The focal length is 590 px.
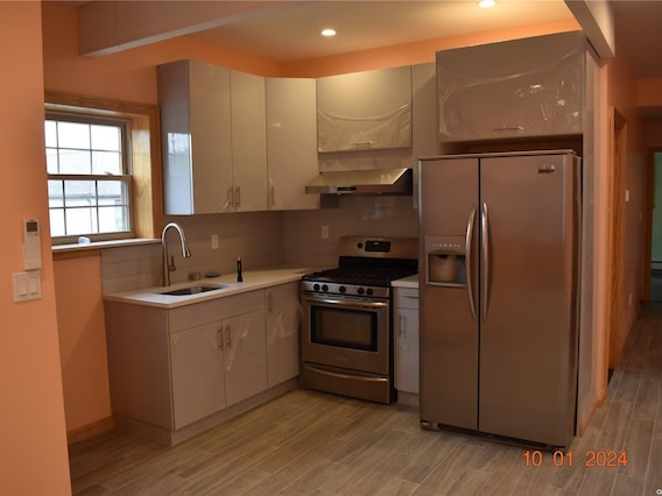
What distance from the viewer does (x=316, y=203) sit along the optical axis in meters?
4.78

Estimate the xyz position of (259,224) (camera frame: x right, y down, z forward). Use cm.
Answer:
(-62, -20, 505)

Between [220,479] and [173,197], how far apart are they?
187cm

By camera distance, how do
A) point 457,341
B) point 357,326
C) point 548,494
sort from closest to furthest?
point 548,494, point 457,341, point 357,326

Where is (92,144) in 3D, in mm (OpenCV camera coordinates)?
(-1554, -672, 3828)

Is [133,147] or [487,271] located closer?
[487,271]

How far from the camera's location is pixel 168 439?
11.7 feet

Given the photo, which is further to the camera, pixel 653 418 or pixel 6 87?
pixel 653 418

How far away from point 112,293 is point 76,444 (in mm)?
938

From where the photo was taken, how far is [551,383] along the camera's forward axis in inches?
132

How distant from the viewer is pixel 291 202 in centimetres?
465

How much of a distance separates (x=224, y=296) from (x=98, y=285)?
788mm

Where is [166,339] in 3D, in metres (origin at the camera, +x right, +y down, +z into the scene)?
(-0.97, 0.54, 3.44)

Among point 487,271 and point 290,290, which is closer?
point 487,271

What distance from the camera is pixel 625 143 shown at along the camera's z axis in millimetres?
5190

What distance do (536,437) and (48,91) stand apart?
3.45 metres

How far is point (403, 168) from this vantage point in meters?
4.29

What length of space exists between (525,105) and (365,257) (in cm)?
181

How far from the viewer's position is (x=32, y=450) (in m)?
2.41

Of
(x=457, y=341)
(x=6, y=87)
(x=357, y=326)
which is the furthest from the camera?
(x=357, y=326)

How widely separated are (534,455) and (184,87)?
3133 mm

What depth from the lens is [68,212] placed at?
368 centimetres

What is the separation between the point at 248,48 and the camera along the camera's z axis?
463 cm
